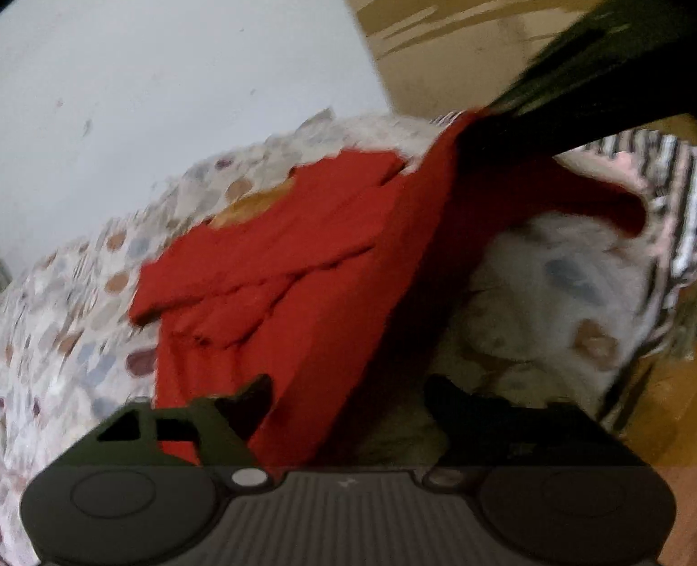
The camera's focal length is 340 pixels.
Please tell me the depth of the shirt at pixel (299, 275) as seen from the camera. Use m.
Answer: 0.292
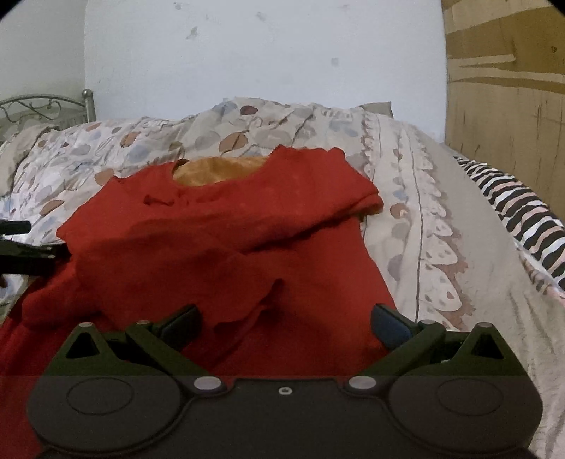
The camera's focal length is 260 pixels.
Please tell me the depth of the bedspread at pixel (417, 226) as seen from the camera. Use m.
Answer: 0.242
